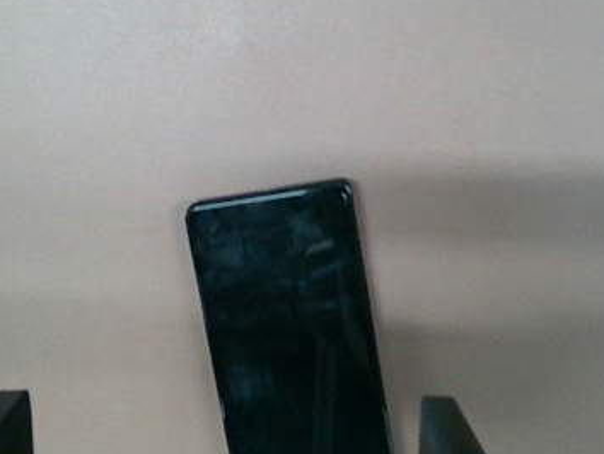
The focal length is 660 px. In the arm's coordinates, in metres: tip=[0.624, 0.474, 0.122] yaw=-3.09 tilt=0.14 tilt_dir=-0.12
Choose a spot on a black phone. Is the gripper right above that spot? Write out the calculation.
Black phone: pixel (277, 255)
Spot straight below the gripper: (284, 286)
Gap right in the image ≈ -0.002 m
Gap up in the image ≈ 0.014 m
Image right, in the arm's axes = (cos(yaw), sin(yaw)) = (cos(-3.09), sin(-3.09)) = (-0.999, -0.052)
Image up, in the arm's axes = (-sin(yaw), cos(yaw)) = (0.052, -0.999)
Move = gap right · image right + gap up · image up = -0.002 · (-0.999, -0.052) + 0.014 · (0.052, -0.999) = (0.003, -0.014) m
Target = tip + move = (0.624, 0.474) + (0.003, -0.014) = (0.627, 0.460) m
Length of the move = √(0.003² + (-0.014)²) = 0.014 m
Lined up (within 0.02 m)? 0.014 < 0.02, so yes
